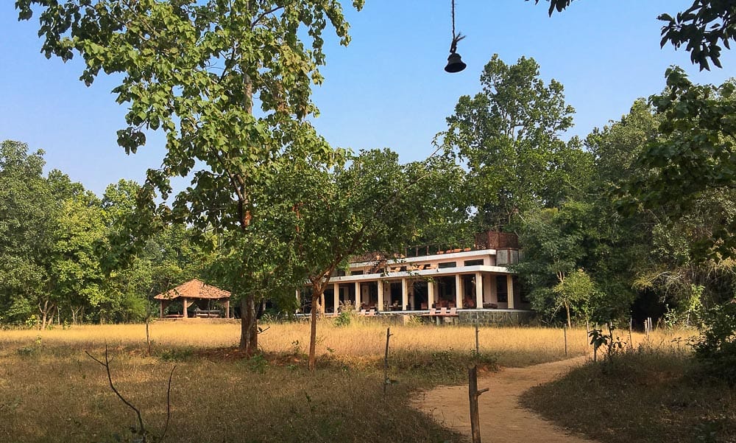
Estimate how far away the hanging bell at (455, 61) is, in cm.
702.7
